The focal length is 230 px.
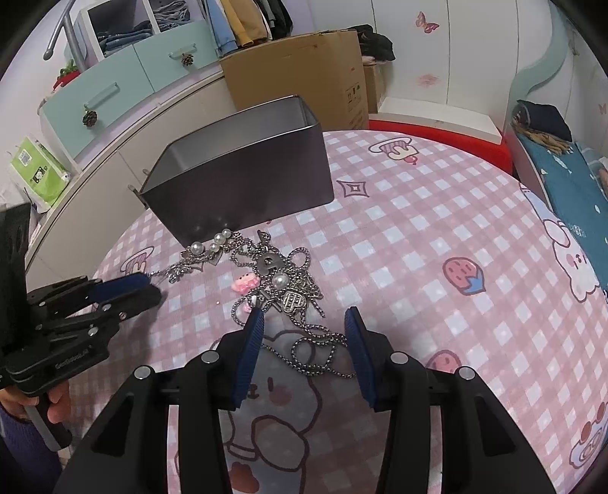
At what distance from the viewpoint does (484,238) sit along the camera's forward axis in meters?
0.14

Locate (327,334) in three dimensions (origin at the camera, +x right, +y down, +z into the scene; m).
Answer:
(0.012, 0.045, 0.126)

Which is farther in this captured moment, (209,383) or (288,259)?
(288,259)

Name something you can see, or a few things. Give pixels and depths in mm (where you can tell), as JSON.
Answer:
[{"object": "dark ball chain", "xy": [315, 353]}, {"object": "grey metal tin", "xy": [243, 178], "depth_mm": 153}]

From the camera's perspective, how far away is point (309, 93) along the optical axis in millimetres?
636

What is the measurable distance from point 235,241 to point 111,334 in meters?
0.12

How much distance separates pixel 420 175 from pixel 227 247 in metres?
0.18

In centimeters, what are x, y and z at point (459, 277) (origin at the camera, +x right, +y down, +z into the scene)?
(9.7, 1.5, 12.5)

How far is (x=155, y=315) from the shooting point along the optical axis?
0.16 metres

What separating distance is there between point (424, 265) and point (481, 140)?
1.10 metres

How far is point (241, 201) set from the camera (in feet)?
0.55

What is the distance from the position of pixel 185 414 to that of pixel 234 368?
0.091ft

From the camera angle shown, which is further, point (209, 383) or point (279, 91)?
point (279, 91)

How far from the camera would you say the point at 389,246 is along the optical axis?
0.491 feet

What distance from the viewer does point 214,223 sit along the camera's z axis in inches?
7.04

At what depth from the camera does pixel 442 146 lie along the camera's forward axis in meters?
0.20

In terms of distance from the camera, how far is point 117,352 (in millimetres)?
143

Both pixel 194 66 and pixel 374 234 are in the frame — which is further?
pixel 194 66
